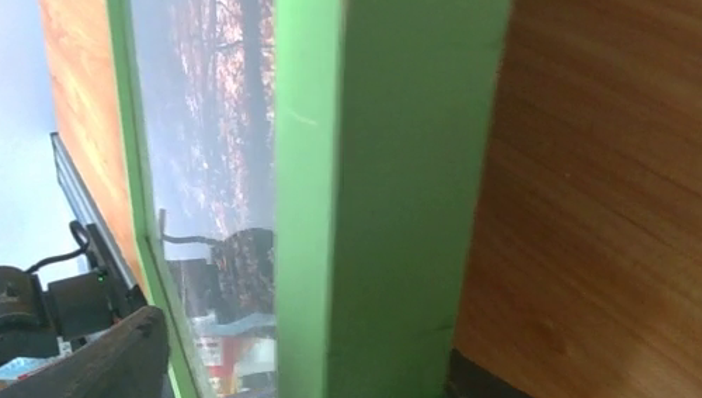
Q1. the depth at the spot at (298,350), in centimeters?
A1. approx. 9.1 centimeters

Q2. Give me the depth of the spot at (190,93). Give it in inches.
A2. approx. 10.4 inches

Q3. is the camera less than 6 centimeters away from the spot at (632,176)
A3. no

